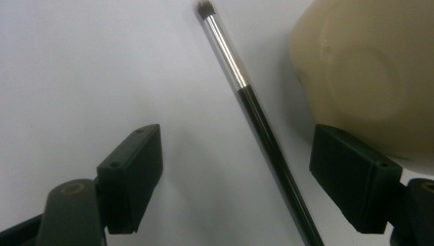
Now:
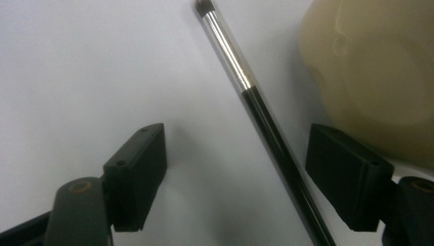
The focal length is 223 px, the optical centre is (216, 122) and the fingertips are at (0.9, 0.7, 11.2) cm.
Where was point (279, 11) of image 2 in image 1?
[273, 19]
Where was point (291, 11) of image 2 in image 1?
[282, 19]
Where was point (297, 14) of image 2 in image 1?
[288, 22]
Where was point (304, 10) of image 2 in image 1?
[294, 19]
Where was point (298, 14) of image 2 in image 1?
[289, 22]
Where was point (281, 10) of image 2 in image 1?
[274, 18]
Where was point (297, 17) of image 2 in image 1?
[288, 25]
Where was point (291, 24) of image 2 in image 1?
[282, 30]
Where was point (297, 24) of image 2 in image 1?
[288, 31]
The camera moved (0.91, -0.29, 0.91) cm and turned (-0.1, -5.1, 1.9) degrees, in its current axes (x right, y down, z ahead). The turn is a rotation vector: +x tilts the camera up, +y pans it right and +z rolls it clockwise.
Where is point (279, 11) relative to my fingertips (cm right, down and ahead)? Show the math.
Same point in image 1: (273, 19)
Lens distortion: small
Without the rotation = (273, 19) rotated by (0.1, 5.1, -1.9) degrees = (291, 14)
Disparity in x = 291 - 279 = 12 px
Pixels from centre = 291 - 216 = 75 px
Depth = (focal length * move right - pixels from centre * move ahead) / disparity = (223 * 0.91 - 75 * 0.91) / 12 = (202.93 - 68.25) / 12 = 134.68 / 12 = 11.2 cm
Right of the camera = (x - centre x) * depth / focal length = (279 - 216) * 11.2 / 223 = 3.2 cm
Down from the camera = (y - centre y) * depth / focal length = (11 - 122) * 11.2 / 223 = -5.6 cm
From the fingertips = (right, down, depth) - fingertips = (3.2, -5.6, 11.2) - (0.9, 0.7, 11.2) = (2.3, -6.3, 0.0) cm
Would the fingertips close on that exact spot? no
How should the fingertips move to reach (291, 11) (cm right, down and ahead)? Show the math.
Same point in image 1: (282, 19)
Lens distortion: small
Without the rotation = (282, 19) rotated by (0.1, 5.1, -1.9) degrees = (301, 13)
Disparity in x = 301 - 291 = 10 px
Pixels from centre = 301 - 216 = 85 px
Depth = (focal length * move right - pixels from centre * move ahead) / disparity = (223 * 0.91 - 85 * 0.91) / 10 = (202.93 - 77.35) / 10 = 125.58 / 10 = 12.6 cm
Right of the camera = (x - centre x) * depth / focal length = (291 - 216) * 12.6 / 223 = 4.2 cm
Down from the camera = (y - centre y) * depth / focal length = (11 - 122) * 12.6 / 223 = -6.3 cm
From the fingertips = (right, down, depth) - fingertips = (4.2, -6.3, 12.6) - (0.9, 0.7, 11.2) = (3.3, -7.0, 1.4) cm
Would the fingertips close on that exact spot? no
